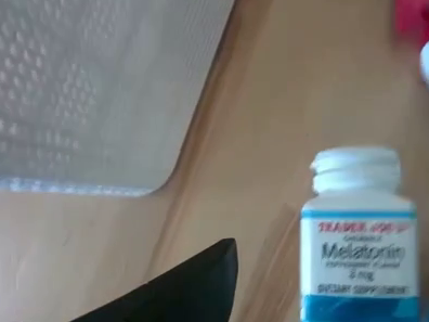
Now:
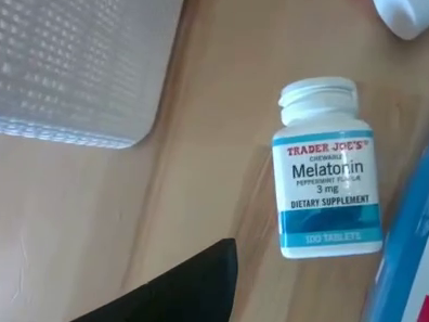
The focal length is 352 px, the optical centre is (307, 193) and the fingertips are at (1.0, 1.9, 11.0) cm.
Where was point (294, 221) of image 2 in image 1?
[320, 307]
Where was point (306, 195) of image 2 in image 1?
[336, 279]
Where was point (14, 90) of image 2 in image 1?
[20, 151]
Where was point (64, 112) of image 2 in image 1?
[75, 168]
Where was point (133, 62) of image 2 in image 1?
[158, 110]
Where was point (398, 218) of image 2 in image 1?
out of view
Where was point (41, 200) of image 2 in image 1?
[45, 242]
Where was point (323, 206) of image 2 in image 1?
[355, 294]
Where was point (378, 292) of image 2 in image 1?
out of view
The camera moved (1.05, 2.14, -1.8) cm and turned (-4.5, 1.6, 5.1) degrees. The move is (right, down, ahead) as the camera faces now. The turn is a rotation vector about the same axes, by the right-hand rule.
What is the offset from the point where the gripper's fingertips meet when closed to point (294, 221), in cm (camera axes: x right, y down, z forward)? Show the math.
Match in image 1: (320, 307)
Lens distortion: small
Without the rotation = (320, 307) rotated by (4.5, -1.6, -5.1) degrees = (319, 276)
Parallax in y = 276 − 221 = 55 px
Pixels from centre = 276 − 193 = 83 px
Depth = (focal length × move down − pixels from centre × move ahead) / parallax = (352 × 2.14 − 83 × (-1.8)) / 55 = (753.28 − (-149.4)) / 55 = 902.68 / 55 = 16.4 cm
Right of the camera = (x − centre x) × depth / focal length = (294 − 307) × 16.4 / 352 = -0.6 cm
Down from the camera = (y − centre y) × depth / focal length = (221 − 193) × 16.4 / 352 = 1.3 cm
From the fingertips = (right, down, depth) − fingertips = (-0.6, 1.3, 16.4) − (1.0, 1.9, 11.0) = (-1.6, -0.6, 5.4) cm
Between the fingers? no
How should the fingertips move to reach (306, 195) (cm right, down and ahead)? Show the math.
Match in image 1: (336, 279)
Lens distortion: small
Without the rotation = (336, 279) rotated by (4.5, -1.6, -5.1) degrees = (332, 248)
Parallax in y = 248 − 195 = 53 px
Pixels from centre = 248 − 193 = 55 px
Depth = (focal length × move down − pixels from centre × move ahead) / parallax = (352 × 2.14 − 55 × (-1.8)) / 53 = (753.28 − (-99)) / 53 = 852.28 / 53 = 16.1 cm
Right of the camera = (x − centre x) × depth / focal length = (306 − 307) × 16.1 / 352 = 0.0 cm
Down from the camera = (y − centre y) × depth / focal length = (195 − 193) × 16.1 / 352 = 0.1 cm
From the fingertips = (right, down, depth) − fingertips = (0.0, 0.1, 16.1) − (1.0, 1.9, 11.0) = (-1.0, -1.8, 5.1) cm
Between the fingers? no
